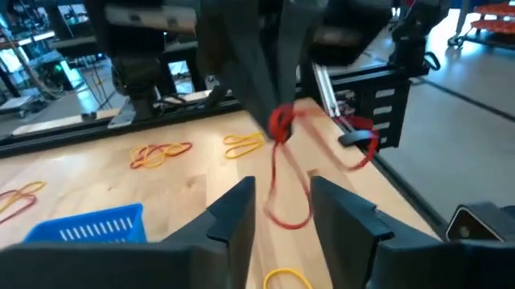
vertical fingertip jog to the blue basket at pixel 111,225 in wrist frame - down 0.114 m
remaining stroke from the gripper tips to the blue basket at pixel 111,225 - 0.130 m
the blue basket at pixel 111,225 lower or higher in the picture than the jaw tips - lower
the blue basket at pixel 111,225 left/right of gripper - left
